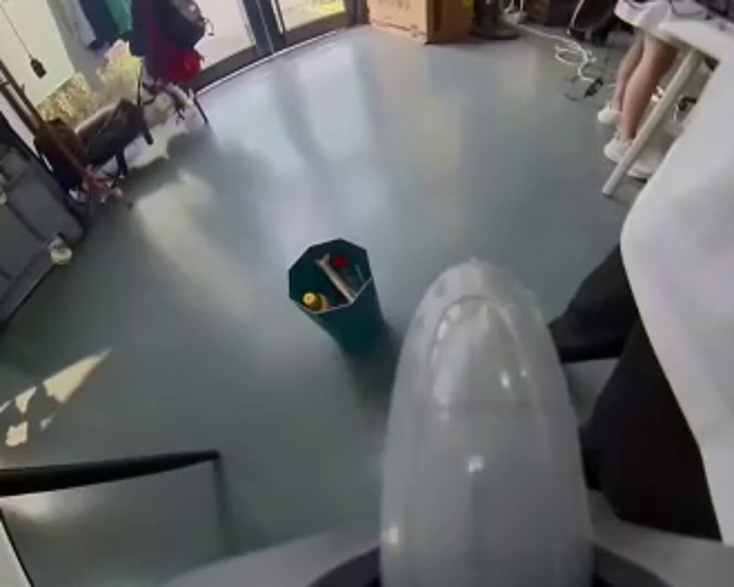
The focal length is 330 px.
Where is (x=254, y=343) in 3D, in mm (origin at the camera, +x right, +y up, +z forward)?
(-381, -161, 1153)

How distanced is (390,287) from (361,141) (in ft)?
2.871

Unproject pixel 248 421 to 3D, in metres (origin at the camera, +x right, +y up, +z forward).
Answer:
(-0.381, -0.381, 1.016)

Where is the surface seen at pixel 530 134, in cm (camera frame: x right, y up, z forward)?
(74.9, 80.9, 146.1)

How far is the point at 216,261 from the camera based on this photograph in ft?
4.596

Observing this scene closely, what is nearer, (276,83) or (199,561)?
(199,561)

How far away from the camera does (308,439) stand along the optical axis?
943mm

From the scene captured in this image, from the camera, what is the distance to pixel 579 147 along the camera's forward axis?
4.462 feet

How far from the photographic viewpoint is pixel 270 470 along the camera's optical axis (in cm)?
92.3

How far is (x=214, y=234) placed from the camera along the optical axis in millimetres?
1491

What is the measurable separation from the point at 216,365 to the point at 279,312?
0.279 metres

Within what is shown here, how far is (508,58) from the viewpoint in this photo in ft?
6.460

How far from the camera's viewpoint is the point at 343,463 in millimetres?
883

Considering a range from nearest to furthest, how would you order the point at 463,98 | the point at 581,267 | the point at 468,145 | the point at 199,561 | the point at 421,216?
the point at 199,561, the point at 581,267, the point at 421,216, the point at 468,145, the point at 463,98

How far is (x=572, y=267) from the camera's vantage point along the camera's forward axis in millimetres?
1027

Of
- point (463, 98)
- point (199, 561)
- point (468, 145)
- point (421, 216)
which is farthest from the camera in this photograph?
point (463, 98)

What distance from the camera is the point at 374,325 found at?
1003 mm

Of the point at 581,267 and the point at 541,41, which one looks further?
the point at 541,41

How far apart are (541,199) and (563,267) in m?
0.349

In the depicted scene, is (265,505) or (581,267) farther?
(581,267)

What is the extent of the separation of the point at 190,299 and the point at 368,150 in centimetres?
99.3

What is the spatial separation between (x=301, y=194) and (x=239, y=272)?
425 millimetres

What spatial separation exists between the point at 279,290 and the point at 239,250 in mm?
305
